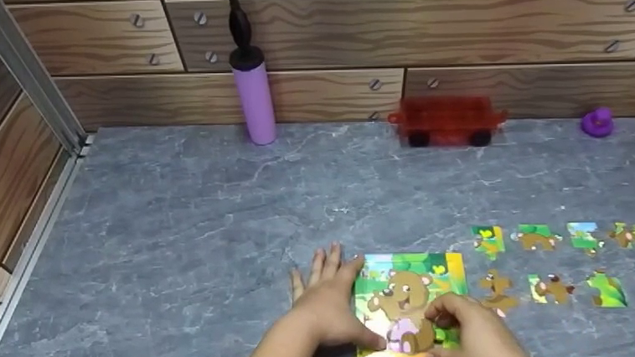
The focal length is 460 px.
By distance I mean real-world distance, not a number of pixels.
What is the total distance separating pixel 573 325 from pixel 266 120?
53.3 centimetres

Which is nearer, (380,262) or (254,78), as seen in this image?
(380,262)

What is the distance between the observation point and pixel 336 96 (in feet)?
2.56

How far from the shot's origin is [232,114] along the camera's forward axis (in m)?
0.80

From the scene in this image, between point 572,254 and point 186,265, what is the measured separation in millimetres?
539

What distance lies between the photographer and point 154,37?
0.71 m

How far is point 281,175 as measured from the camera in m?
0.74

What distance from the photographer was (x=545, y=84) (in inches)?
29.49

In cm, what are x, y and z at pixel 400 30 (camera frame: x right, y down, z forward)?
(12.3, -21.9, 68.5)

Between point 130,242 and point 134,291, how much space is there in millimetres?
85

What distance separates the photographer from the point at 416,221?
0.67m

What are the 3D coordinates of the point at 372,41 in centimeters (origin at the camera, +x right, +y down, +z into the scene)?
(8.4, -20.6, 69.9)

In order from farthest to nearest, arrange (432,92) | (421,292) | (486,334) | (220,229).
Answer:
(432,92) → (220,229) → (421,292) → (486,334)

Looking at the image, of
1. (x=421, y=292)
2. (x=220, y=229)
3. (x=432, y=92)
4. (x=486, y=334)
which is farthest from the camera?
(x=432, y=92)

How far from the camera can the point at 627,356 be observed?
52.7 cm

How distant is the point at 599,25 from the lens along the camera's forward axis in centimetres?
66.9

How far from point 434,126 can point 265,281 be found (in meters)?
0.36

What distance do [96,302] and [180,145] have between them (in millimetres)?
298

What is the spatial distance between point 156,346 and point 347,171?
37.8 centimetres

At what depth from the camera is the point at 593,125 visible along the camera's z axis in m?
0.75

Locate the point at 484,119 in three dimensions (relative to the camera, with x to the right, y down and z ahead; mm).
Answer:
(269, -94, 738)

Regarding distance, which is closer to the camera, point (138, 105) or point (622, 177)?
point (622, 177)

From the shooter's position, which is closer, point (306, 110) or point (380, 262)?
point (380, 262)
